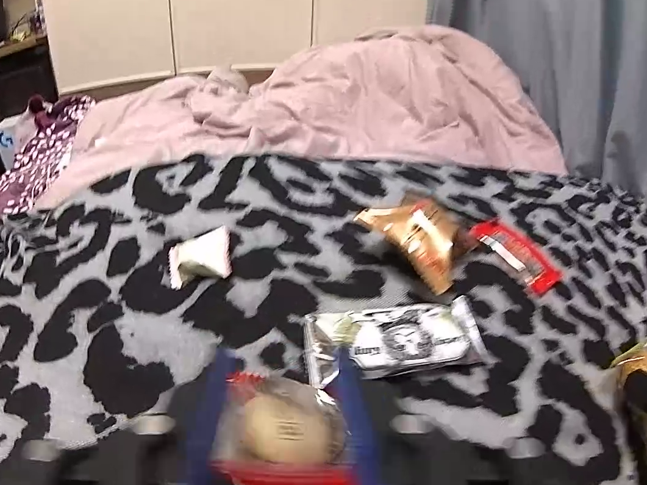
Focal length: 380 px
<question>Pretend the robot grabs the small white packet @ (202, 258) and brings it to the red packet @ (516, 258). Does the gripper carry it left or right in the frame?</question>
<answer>right</answer>
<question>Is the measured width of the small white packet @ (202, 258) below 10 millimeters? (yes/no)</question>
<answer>No</answer>
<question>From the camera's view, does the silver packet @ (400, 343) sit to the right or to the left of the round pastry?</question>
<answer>right</answer>
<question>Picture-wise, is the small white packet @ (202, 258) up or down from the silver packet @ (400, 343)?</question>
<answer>up</answer>
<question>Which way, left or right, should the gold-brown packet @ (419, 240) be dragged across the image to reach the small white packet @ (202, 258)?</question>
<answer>left</answer>
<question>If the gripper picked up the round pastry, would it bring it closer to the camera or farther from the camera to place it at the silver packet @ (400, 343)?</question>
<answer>farther</answer>
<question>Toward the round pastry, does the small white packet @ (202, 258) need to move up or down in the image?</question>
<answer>down</answer>
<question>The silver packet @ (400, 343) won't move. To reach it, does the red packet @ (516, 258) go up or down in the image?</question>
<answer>down</answer>
